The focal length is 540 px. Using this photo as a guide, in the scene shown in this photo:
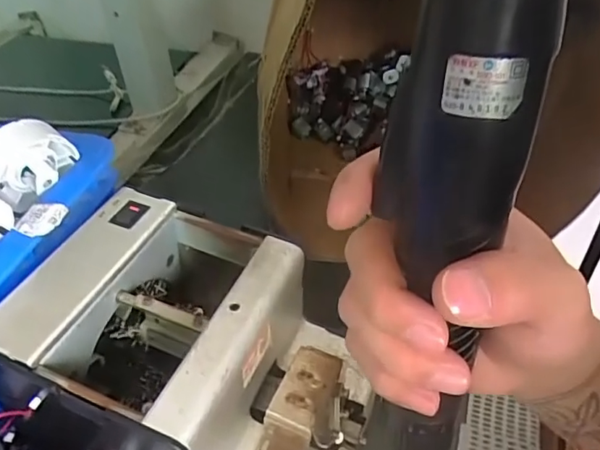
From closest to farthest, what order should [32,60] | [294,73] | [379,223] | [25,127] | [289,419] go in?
1. [379,223]
2. [289,419]
3. [25,127]
4. [294,73]
5. [32,60]

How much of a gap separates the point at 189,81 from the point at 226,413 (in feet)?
1.590

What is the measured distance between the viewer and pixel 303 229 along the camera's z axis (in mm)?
493

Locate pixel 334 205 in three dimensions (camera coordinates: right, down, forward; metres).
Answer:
(0.011, -0.006, 0.179)

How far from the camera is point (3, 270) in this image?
0.931 ft

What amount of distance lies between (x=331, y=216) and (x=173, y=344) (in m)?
0.155

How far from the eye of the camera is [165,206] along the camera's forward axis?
312 mm

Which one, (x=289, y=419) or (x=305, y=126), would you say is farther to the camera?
(x=305, y=126)

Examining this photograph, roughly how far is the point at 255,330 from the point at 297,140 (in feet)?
1.201

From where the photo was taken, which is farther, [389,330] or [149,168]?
[149,168]

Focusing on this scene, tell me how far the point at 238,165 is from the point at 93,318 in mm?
401

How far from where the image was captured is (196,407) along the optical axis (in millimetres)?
228

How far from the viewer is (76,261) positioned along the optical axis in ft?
0.956

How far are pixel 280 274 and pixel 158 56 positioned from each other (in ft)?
1.282

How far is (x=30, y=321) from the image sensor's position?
0.857 feet

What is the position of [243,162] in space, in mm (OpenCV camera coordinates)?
(-69, -77, 662)

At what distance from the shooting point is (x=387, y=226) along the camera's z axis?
18.8cm

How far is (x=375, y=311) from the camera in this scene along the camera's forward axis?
0.187 meters

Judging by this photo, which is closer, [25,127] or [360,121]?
[25,127]

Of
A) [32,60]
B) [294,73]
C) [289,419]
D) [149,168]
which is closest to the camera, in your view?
[289,419]

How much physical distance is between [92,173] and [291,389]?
0.192 m

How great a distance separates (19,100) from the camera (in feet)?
2.274

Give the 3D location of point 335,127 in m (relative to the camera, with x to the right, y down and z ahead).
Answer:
(0.039, -0.107, 0.599)
